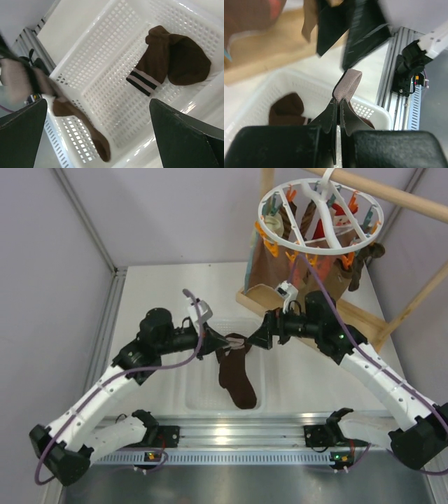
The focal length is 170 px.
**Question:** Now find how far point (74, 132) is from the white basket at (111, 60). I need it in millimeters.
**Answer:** Approximately 201 mm

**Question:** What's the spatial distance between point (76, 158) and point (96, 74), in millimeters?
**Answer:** Approximately 218 mm

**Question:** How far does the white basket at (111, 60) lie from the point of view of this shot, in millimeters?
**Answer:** Approximately 449 mm

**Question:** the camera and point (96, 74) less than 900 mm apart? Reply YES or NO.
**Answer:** YES

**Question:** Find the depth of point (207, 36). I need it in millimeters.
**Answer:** Approximately 279 mm

